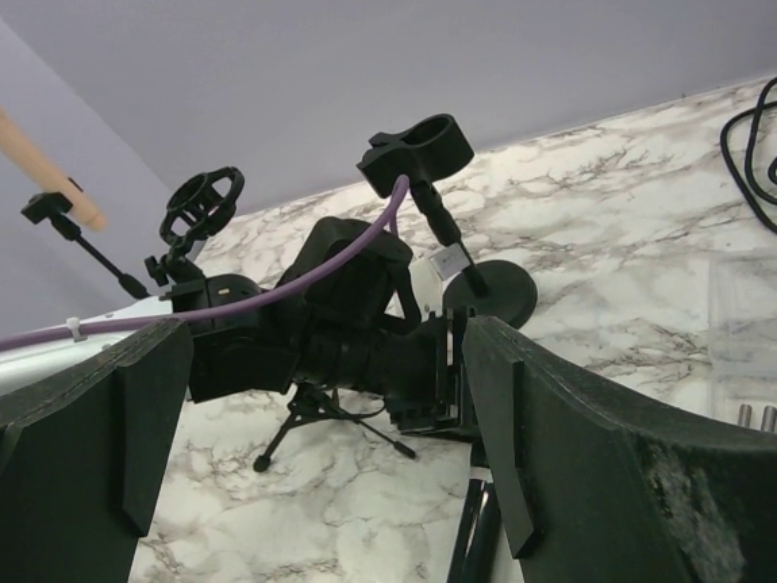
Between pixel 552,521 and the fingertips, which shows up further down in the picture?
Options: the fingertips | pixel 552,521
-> pixel 552,521
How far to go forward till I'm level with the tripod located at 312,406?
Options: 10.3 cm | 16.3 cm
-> 16.3 cm
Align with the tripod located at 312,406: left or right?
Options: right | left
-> left
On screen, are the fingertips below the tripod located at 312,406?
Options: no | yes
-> no
